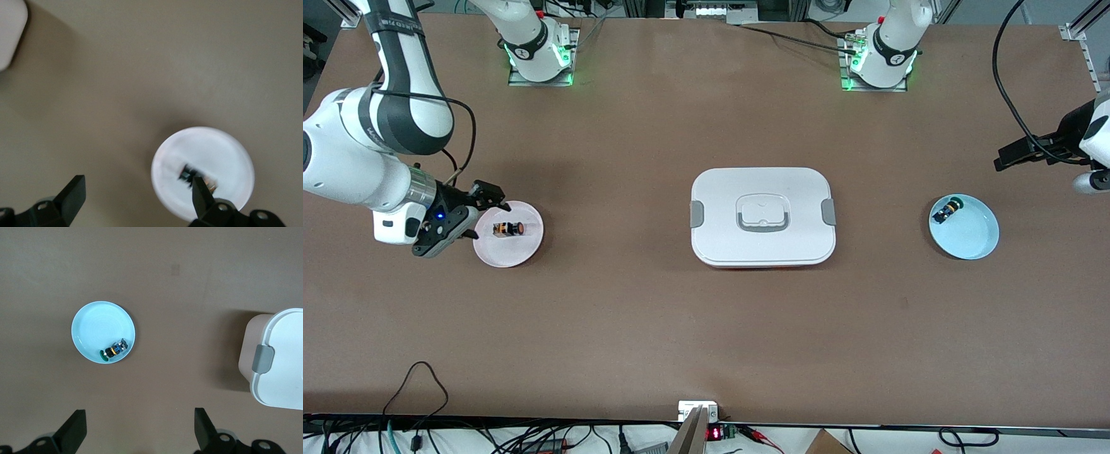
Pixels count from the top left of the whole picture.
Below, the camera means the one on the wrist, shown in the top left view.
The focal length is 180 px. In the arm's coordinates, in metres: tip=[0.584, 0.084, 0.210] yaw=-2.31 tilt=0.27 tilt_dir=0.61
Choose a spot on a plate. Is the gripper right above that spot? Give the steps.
Plate: pixel (222, 151)
Where the gripper would land: (172, 139)
Offset right in the picture ≈ 0.092 m
Offset up in the picture ≈ -0.023 m
Picture right, in the arm's axes = (cos(yaw), sin(yaw)) = (cos(-2.31), sin(-2.31)) = (-0.674, -0.739)
Picture up, in the arm's axes = (-sin(yaw), cos(yaw)) = (0.739, -0.674)
Move = offset right × picture right + offset up × picture up = 0.092 × (-0.674, -0.739) + (-0.023) × (0.739, -0.674) = (-0.079, -0.052) m
Goal = tip + move = (0.584, 0.084) + (-0.079, -0.052) = (0.505, 0.032) m
Distance to move = √((-0.079)² + (-0.052)²) = 0.095 m
Lined up (within 0.02 m)? 0.095 ≥ 0.02, so no
